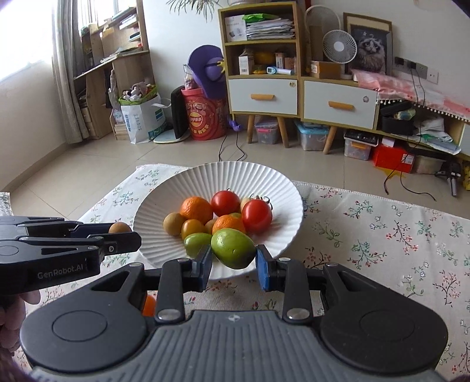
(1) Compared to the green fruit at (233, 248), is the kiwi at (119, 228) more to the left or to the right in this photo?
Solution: left
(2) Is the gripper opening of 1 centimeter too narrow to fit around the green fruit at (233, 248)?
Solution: Yes
